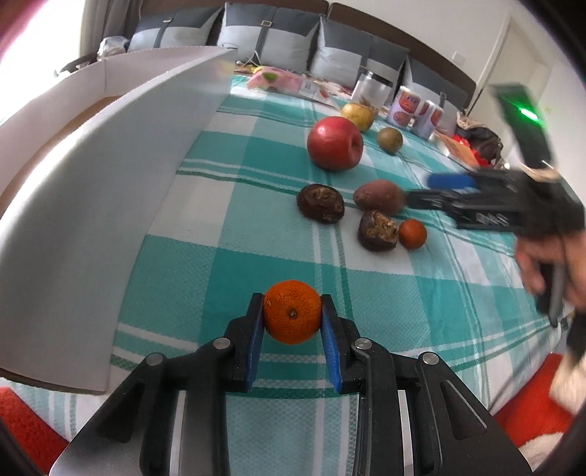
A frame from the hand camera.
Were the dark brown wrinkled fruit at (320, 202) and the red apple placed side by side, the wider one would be the red apple.
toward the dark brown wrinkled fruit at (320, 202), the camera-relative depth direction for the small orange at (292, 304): farther
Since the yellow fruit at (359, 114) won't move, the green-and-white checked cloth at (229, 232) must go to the right in the image to meet it.
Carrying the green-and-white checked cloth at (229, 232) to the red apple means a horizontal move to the right in the frame.
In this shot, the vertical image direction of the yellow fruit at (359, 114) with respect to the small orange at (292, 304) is up.
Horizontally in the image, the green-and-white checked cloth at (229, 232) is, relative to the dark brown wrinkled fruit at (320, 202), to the left.
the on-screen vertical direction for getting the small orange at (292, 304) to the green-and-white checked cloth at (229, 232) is up
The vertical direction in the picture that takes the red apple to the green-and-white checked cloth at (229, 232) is down.
